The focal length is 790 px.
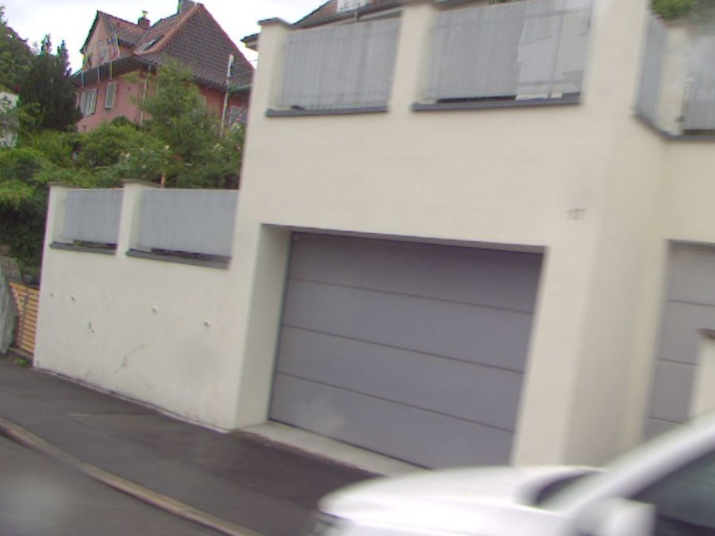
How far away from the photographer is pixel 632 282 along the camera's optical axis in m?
6.96

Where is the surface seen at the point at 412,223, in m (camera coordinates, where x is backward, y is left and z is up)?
(-7.93, -0.57, 0.42)

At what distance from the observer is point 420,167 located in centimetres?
797

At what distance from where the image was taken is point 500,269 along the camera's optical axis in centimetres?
765

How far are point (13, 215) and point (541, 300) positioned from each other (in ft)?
50.6

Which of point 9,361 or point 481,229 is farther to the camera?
point 9,361

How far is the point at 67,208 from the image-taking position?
1424 cm

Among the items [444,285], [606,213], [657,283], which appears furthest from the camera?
[444,285]

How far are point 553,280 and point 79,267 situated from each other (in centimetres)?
887

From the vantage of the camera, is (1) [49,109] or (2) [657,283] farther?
(1) [49,109]

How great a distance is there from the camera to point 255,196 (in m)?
9.78

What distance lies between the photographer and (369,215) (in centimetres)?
841

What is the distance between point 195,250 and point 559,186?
562cm

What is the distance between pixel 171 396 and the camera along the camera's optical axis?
10.7m

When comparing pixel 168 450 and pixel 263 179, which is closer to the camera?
pixel 168 450

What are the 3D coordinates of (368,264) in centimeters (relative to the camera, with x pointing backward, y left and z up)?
(-894, -14, 4)

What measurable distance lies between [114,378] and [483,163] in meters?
6.93

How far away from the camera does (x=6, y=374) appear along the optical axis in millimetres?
13060

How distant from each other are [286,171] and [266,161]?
402mm

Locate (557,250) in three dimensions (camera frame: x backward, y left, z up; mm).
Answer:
(-6638, -1712, 164)

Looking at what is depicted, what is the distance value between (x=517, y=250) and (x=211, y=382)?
441 centimetres

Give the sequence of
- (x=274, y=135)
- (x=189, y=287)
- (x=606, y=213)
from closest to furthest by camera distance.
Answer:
(x=606, y=213)
(x=274, y=135)
(x=189, y=287)

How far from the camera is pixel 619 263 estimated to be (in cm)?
670
